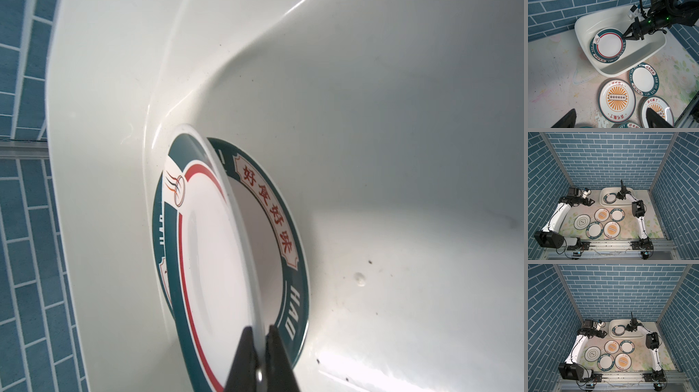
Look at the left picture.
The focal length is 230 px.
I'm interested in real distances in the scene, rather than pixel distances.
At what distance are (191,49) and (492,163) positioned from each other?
0.174m

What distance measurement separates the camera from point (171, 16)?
0.464 ft

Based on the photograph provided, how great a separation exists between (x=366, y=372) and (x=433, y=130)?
0.116 m

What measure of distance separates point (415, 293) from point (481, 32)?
0.097 metres

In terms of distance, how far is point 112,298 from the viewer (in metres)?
0.217

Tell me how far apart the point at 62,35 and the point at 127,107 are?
0.188ft

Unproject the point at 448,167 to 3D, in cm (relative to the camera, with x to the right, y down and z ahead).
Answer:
(7.3, -1.1, 9.4)

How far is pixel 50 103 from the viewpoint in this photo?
0.173m

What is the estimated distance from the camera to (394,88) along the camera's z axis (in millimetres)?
103

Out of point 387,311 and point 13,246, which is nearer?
point 387,311

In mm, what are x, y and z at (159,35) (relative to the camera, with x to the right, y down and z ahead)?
(-69, -100, 155)

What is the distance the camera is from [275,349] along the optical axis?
7.7 cm

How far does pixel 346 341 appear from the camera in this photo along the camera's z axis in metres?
0.129

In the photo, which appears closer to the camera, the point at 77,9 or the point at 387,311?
the point at 387,311

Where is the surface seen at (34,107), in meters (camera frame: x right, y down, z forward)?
(-0.378, -0.136, 0.373)

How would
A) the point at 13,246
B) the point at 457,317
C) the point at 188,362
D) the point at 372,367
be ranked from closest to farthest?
the point at 457,317, the point at 372,367, the point at 188,362, the point at 13,246

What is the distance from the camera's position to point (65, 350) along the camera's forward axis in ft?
1.713

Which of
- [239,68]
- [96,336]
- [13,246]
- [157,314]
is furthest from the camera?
[13,246]

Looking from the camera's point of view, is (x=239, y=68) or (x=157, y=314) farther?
(x=157, y=314)

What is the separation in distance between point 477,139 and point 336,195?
0.184 ft

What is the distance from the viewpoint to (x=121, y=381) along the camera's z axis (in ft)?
0.689

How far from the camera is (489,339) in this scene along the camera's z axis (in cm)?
9.1

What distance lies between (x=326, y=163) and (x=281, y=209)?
0.034m
